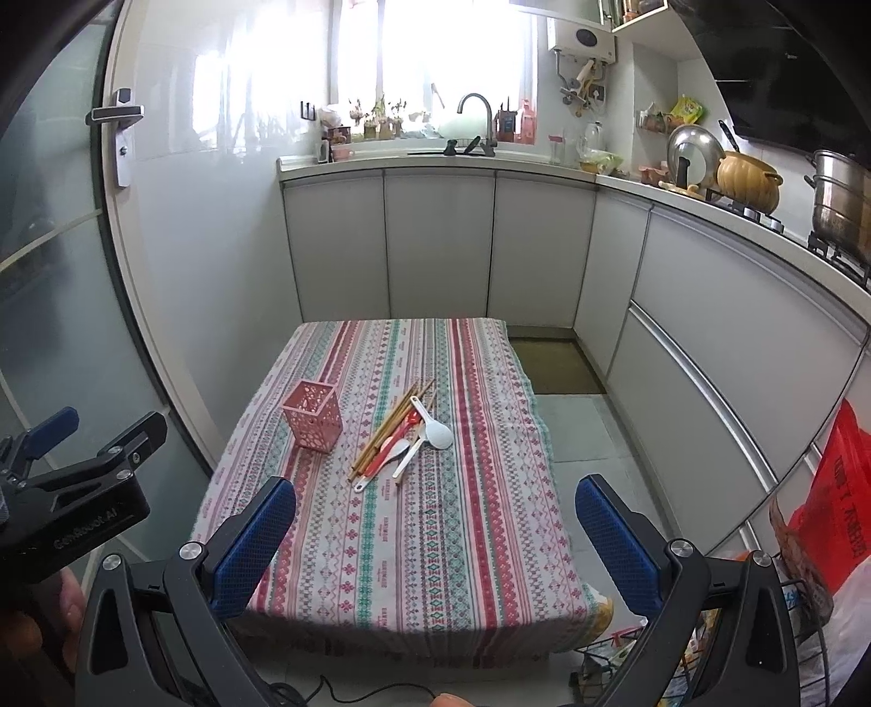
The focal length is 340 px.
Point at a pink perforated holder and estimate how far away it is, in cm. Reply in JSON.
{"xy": [313, 416], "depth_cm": 50.3}
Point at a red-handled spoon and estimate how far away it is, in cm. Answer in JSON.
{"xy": [393, 441], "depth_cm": 58.3}
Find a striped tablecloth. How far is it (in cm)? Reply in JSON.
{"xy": [436, 522], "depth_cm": 47.1}
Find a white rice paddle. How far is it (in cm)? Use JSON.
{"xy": [433, 430], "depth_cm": 60.3}
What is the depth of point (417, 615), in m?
0.36
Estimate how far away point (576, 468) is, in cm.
93.1
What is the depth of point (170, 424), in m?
0.47
